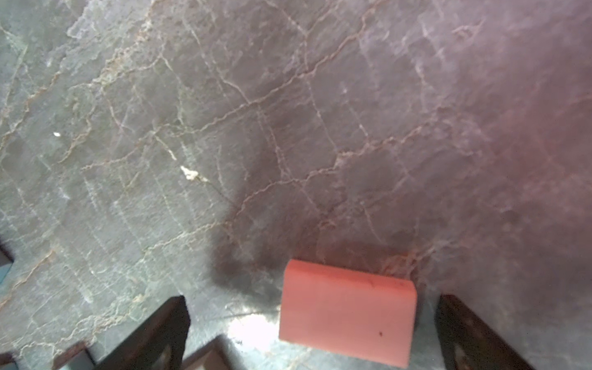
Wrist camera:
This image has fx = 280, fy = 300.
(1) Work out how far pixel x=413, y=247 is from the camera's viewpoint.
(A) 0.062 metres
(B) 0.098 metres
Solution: B
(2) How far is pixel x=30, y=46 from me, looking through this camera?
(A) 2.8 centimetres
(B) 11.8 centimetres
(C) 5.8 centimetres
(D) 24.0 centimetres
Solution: B
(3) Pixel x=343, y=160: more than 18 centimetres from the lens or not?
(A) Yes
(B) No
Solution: B
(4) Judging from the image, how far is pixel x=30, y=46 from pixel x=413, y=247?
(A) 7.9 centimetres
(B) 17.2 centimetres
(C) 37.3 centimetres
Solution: B
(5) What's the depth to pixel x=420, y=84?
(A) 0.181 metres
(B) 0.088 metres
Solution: B
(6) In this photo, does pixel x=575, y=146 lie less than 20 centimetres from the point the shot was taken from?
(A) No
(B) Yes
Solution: B
